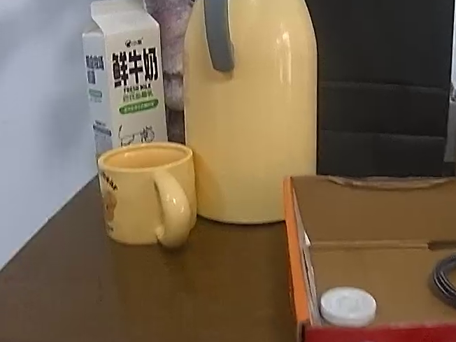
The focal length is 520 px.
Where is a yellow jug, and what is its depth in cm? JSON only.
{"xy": [249, 36], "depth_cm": 45.8}
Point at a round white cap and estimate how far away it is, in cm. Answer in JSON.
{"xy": [343, 305], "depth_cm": 37.6}
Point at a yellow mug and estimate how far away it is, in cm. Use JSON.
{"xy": [148, 188], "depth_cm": 46.0}
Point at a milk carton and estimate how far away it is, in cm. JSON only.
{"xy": [121, 36], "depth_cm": 52.6}
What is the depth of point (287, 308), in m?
0.394
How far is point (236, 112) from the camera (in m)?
0.486
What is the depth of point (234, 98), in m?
0.480
